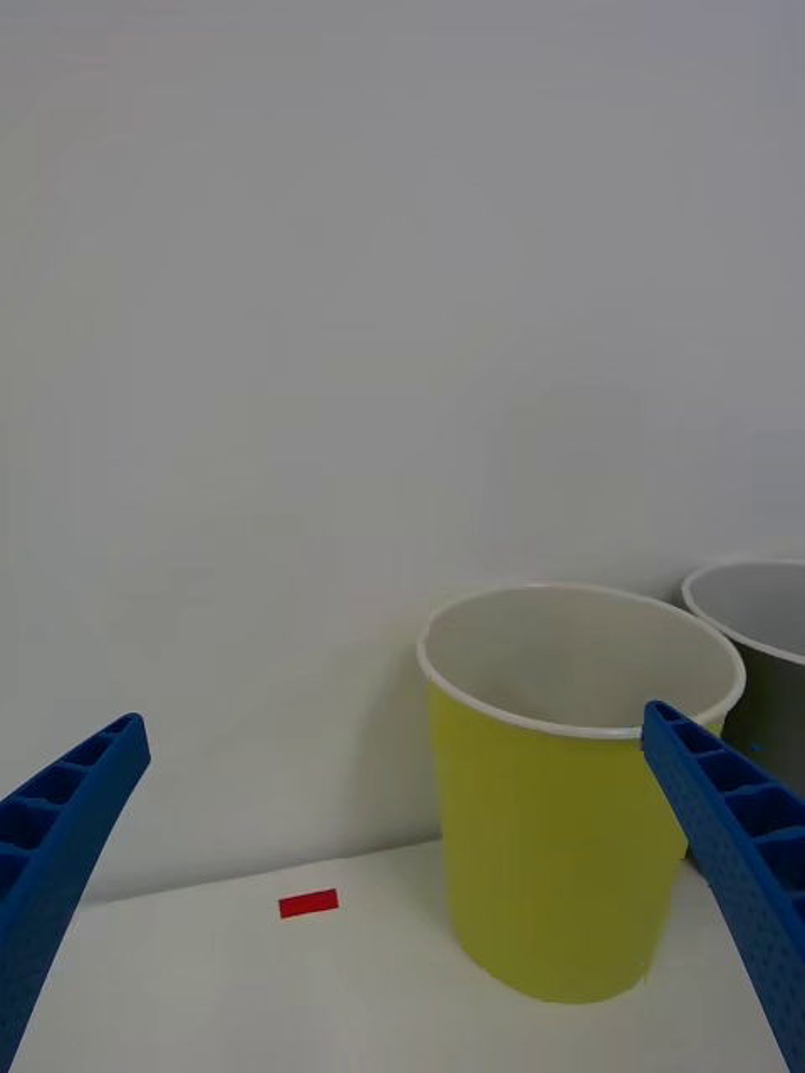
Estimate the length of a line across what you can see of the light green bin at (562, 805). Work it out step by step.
Real span ≈ 29.0 cm
Opposite edges: (479, 965), (607, 588)
Span in the image = √((607 − 479)² + (965 − 588)²) = 398 px
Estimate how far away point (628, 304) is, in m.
0.481
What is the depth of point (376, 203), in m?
0.420
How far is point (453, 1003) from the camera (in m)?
0.441
